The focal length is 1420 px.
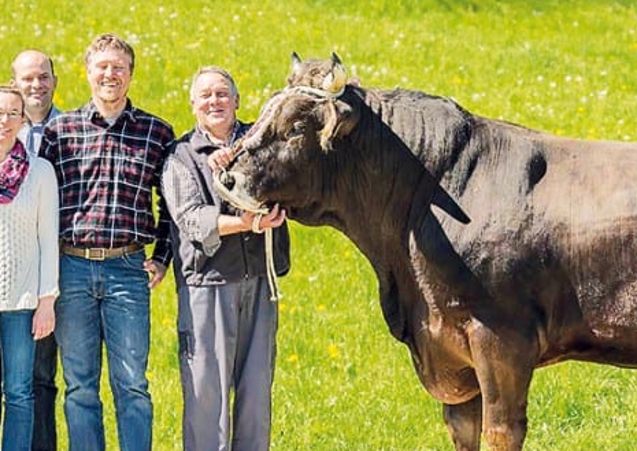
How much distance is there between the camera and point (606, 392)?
1029 centimetres

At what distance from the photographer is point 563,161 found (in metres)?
7.28

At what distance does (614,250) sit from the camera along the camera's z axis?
6.96 metres

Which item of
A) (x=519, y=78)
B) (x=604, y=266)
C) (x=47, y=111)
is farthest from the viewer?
(x=519, y=78)

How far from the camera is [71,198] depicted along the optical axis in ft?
25.6

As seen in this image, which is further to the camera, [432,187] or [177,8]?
[177,8]

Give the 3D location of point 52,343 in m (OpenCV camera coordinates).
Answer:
(-1.52, 0.68, 8.25)

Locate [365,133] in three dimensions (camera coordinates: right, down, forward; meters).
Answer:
(0.24, -0.47, 7.32)

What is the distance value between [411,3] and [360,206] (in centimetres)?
1596

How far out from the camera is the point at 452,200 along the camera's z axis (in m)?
7.21

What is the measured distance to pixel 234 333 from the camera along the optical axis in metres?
7.68

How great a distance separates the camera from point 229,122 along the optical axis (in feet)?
25.4

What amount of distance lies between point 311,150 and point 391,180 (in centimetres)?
45

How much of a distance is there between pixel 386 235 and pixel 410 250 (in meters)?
0.18

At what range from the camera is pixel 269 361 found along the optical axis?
25.6 ft

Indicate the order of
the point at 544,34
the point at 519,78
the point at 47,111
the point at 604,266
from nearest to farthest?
the point at 604,266, the point at 47,111, the point at 519,78, the point at 544,34

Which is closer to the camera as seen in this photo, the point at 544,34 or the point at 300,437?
the point at 300,437

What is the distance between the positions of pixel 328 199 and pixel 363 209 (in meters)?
0.19

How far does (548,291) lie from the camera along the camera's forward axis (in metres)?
7.03

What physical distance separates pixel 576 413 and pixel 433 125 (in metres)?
3.43

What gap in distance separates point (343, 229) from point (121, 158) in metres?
1.29

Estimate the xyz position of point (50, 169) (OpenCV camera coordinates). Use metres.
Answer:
(-1.44, -0.30, 7.67)

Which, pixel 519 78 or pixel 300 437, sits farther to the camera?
pixel 519 78
